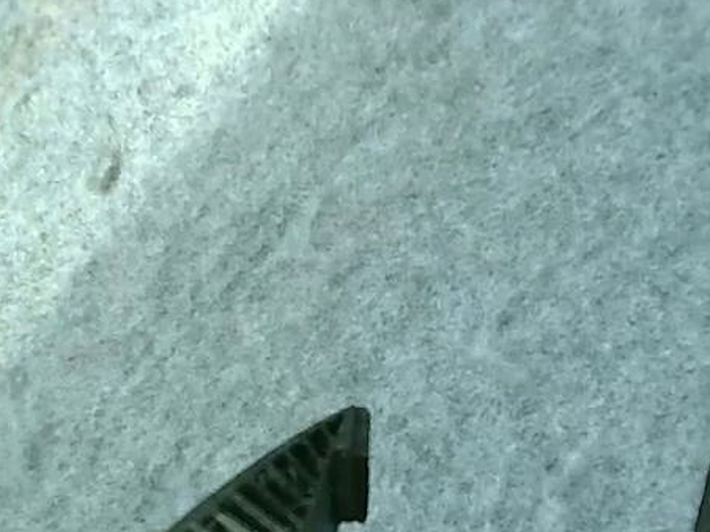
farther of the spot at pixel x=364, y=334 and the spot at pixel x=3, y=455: The spot at pixel x=3, y=455.
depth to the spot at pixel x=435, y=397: 7.1 inches.
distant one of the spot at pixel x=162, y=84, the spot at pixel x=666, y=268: The spot at pixel x=162, y=84.
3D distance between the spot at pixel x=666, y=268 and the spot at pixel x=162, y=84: 5.8 inches.
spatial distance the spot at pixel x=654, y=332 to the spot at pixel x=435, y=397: 2.2 inches.
